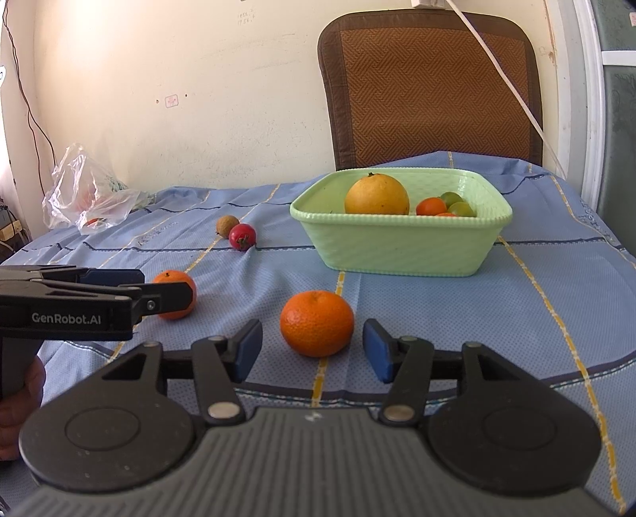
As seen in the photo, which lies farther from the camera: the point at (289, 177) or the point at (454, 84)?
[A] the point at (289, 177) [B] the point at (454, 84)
[A] the point at (289, 177)
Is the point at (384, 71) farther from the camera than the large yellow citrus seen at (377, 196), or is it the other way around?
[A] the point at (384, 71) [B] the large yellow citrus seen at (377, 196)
[A] the point at (384, 71)
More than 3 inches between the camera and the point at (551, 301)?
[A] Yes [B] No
[A] Yes
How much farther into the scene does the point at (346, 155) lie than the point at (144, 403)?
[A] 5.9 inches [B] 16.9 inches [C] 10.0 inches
[B] 16.9 inches
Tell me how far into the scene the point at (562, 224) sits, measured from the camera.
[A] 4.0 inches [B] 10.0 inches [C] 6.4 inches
[B] 10.0 inches
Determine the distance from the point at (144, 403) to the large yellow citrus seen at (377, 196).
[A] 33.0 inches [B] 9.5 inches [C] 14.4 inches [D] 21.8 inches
[B] 9.5 inches
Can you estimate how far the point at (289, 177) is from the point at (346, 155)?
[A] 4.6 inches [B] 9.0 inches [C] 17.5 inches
[A] 4.6 inches
